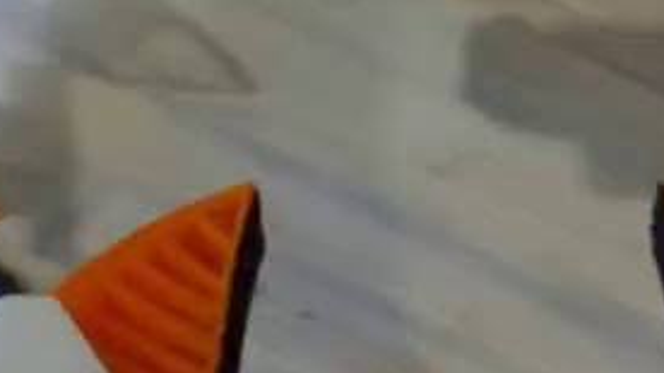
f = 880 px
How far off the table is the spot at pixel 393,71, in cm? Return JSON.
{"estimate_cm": 0.0}

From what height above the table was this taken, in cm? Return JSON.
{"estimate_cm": 36.2}

